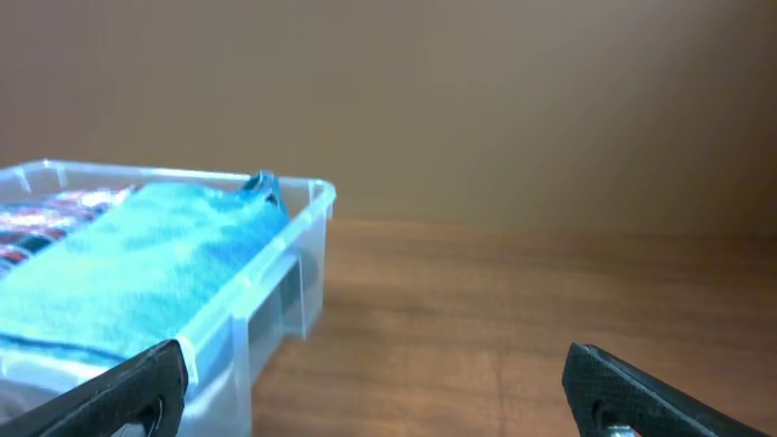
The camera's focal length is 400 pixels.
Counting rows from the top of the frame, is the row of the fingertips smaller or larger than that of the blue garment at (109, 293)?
larger
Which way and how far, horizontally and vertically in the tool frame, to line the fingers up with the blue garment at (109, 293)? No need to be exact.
18 centimeters to the left; 8 centimeters down
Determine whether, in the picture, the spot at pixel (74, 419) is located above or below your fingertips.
below
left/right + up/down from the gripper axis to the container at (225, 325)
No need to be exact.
9 centimeters to the left; 8 centimeters down
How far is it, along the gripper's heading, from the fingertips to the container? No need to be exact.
11 centimeters
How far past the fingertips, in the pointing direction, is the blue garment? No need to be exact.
14 centimeters
